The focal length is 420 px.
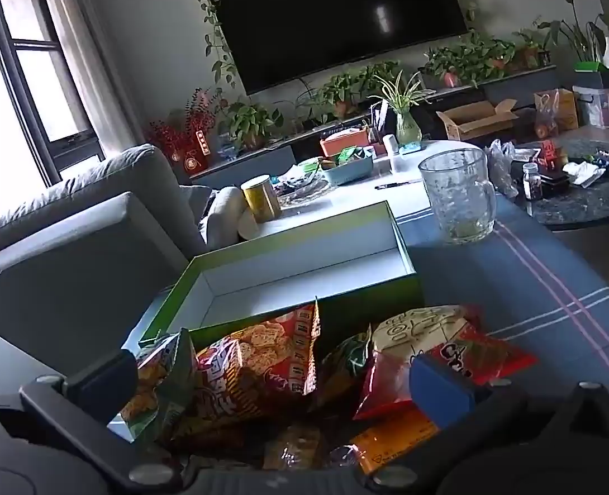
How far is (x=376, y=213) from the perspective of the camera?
1.561ft

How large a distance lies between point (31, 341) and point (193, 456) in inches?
28.86

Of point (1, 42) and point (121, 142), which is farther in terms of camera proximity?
point (121, 142)

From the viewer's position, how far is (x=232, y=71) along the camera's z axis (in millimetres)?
2277

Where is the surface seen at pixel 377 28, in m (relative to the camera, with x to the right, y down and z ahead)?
(0.452, -1.298, 2.207)

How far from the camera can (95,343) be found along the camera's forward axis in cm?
80.8

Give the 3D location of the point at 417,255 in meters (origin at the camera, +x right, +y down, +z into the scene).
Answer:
(0.127, 0.009, 0.455)

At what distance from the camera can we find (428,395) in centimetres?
10.9

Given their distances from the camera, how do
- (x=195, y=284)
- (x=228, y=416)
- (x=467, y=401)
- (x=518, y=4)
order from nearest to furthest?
(x=467, y=401)
(x=228, y=416)
(x=195, y=284)
(x=518, y=4)

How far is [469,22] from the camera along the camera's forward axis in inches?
86.89

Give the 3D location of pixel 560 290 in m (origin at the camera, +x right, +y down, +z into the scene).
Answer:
(0.222, 0.036, 0.309)

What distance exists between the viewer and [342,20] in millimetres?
2183

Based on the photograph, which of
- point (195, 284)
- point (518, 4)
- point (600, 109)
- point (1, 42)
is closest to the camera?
point (195, 284)

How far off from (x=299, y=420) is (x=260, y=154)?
213.0 centimetres

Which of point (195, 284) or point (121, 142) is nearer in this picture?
point (195, 284)

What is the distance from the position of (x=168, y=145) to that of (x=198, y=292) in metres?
2.014

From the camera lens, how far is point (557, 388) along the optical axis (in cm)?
22.5

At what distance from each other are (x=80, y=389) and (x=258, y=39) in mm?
2468

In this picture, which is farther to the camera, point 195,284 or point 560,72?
point 560,72

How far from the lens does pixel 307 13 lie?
2157 millimetres

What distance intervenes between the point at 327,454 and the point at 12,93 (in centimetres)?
199.5

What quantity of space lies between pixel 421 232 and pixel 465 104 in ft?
6.788

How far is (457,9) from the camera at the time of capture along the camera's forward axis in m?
2.162
